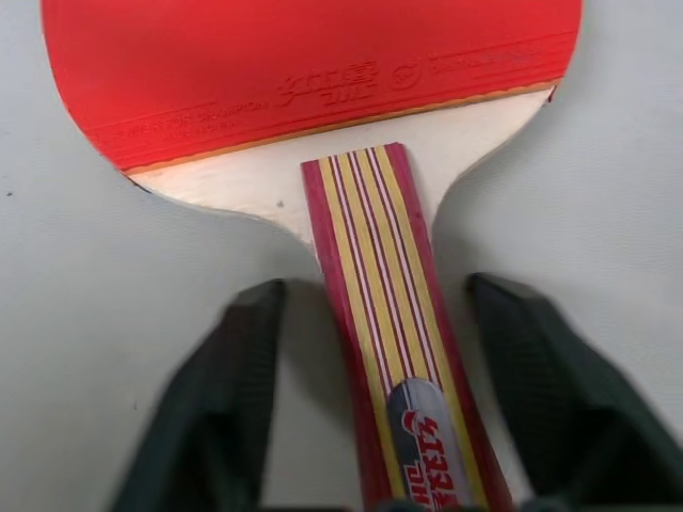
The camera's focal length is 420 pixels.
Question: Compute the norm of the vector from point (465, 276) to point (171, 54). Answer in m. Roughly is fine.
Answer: They're about 0.10 meters apart.

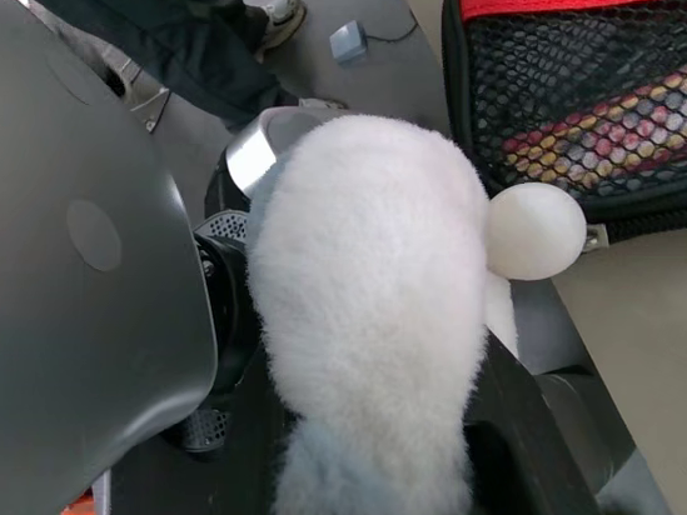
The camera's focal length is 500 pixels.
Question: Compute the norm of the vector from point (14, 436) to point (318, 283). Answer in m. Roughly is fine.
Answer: They're about 0.09 meters apart.

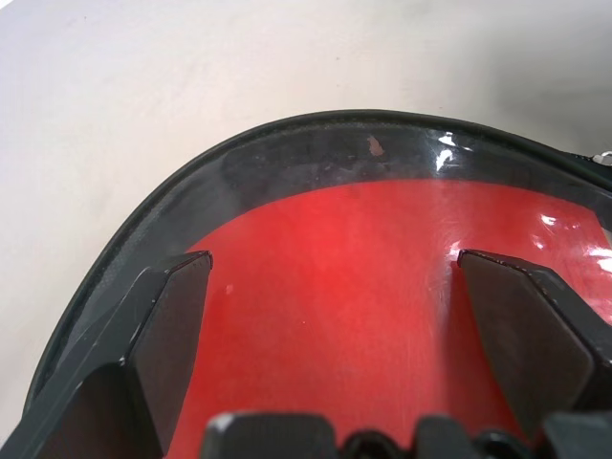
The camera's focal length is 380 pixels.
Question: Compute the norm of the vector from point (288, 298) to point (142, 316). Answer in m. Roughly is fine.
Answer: They're about 0.05 meters apart.

